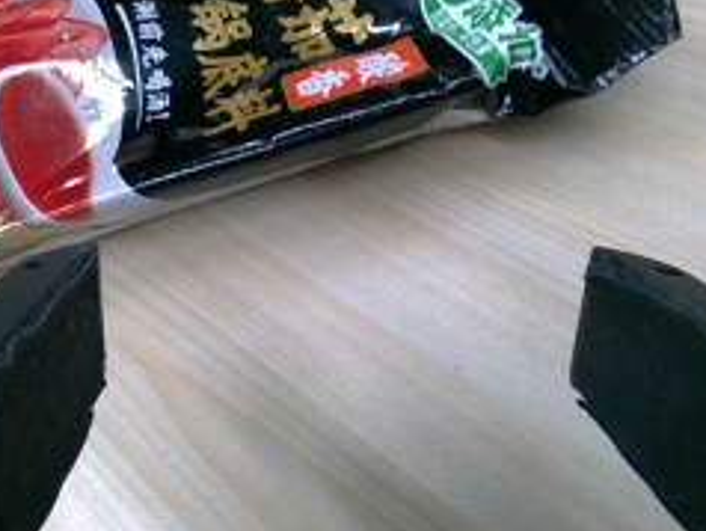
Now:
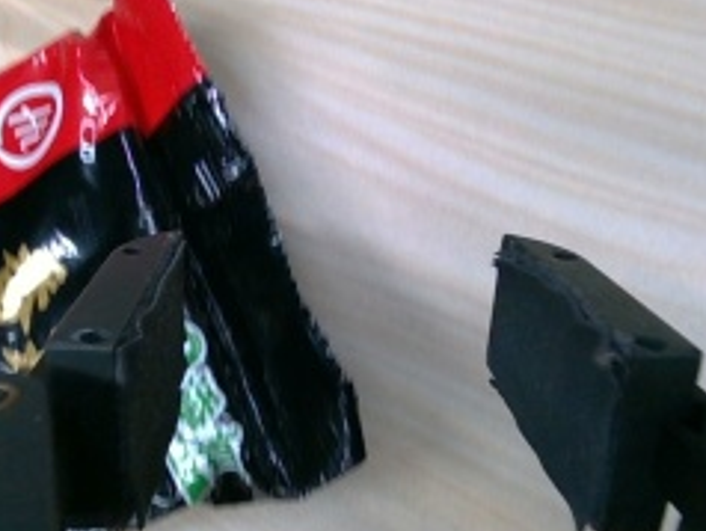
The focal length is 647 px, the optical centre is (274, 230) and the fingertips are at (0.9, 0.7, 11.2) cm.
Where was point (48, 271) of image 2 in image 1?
out of view
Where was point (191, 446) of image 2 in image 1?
[490, 35]
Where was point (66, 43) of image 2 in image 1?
out of view
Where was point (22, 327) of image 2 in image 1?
out of view
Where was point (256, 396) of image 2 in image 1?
[555, 3]
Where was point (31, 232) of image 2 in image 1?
out of view
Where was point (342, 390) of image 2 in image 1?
out of view
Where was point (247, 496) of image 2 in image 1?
[532, 109]
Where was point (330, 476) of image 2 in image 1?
[627, 68]
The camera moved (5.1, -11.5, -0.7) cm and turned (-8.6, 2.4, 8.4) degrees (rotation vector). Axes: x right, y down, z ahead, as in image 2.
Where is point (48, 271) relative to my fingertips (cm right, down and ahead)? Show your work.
Same point in image 1: out of view, so can't triangulate
Depth ≈ 16.9 cm
Right of the camera = (x - centre x) × depth / focal length = (48 - 274) × 16.9 / 647 = -5.9 cm
Down from the camera = (y - centre y) × depth / focal length = (271 - 230) × 16.9 / 647 = 1.1 cm
Offset = (right, down, depth) - fingertips = (-5.9, 1.1, 16.9) - (0.9, 0.7, 11.2) = (-6.8, 0.4, 5.7) cm
Would the fingertips close on that exact spot? no
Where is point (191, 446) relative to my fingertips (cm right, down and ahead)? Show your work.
Same point in image 1: (490, 35)
Lens distortion: small
Without the rotation = (490, 35) rotated by (8.6, -2.4, -8.4) degrees = (433, -103)
Shift in y = -103 - 446 = -549 px
Pixels from centre = -103 - 230 = -333 px
Depth = (focal length × move down - pixels from centre × move ahead) / shift = (647 × (-11.5) - (-333) × (-0.7)) / (-549) = (-7440.5 - 233.1) / (-549) = -7673.6 / (-549) = 14.0 cm
Right of the camera = (x - centre x) × depth / focal length = (191 - 274) × 14.0 / 647 = -1.8 cm
Down from the camera = (y - centre y) × depth / focal length = (446 - 230) × 14.0 / 647 = 4.7 cm
Offset = (right, down, depth) - fingertips = (-1.8, 4.7, 14.0) - (0.9, 0.7, 11.2) = (-2.7, 4.0, 2.8) cm
Would the fingertips close on that exact spot? no
